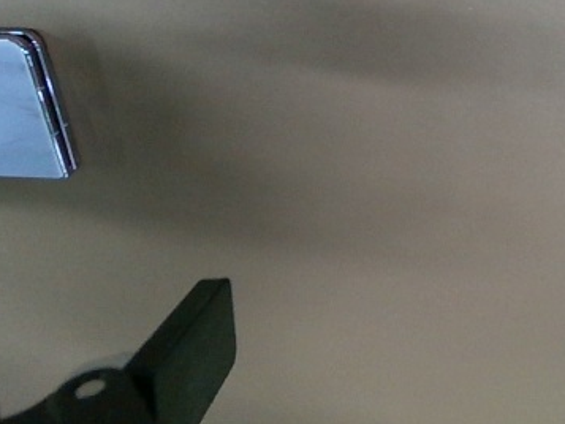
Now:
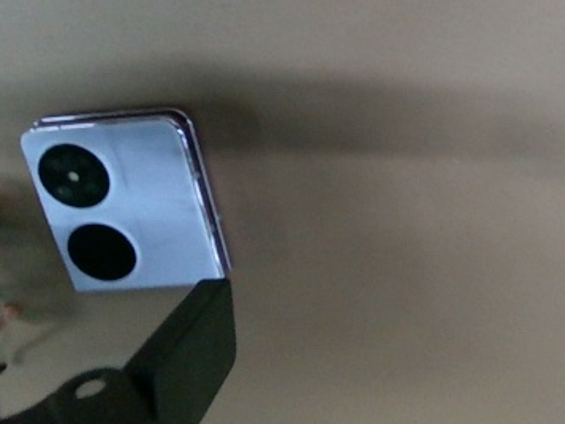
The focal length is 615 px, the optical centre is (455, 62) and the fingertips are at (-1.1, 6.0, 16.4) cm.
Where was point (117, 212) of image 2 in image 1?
out of view
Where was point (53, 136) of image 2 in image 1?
out of view
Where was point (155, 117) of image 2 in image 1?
[4, 38]
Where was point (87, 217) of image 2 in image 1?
out of view
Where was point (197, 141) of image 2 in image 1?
[43, 59]
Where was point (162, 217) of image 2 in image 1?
[12, 120]
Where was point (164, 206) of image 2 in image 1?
[13, 111]
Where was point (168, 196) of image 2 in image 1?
[16, 103]
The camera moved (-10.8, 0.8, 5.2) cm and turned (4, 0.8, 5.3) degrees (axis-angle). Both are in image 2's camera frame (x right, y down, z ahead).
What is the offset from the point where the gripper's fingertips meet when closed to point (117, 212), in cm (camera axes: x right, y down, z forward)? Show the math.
Same point in image 1: out of view, so can't triangulate
Depth by eye ≈ 26.4 cm
Right of the camera = (x - centre x) * depth / focal length = (117 - 455) * 26.4 / 615 = -14.5 cm
Down from the camera = (y - centre y) * depth / focal length = (212 - 62) * 26.4 / 615 = 6.4 cm
Offset = (right, down, depth) - fingertips = (-14.5, 6.4, 26.4) - (-1.1, 6.0, 16.4) = (-13.4, 0.4, 10.0) cm
If I closed now, would that point be between the fingertips? no
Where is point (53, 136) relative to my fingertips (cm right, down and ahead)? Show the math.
Same point in image 1: out of view, so can't triangulate
Depth by eye ≈ 25.3 cm
Right of the camera ≈ -16.8 cm
Down from the camera ≈ 3.1 cm
Offset = (right, down, depth) - fingertips = (-16.8, 3.1, 25.3) - (-1.1, 6.0, 16.4) = (-15.7, -2.9, 8.9) cm
If I closed now, would that point be between the fingertips? no
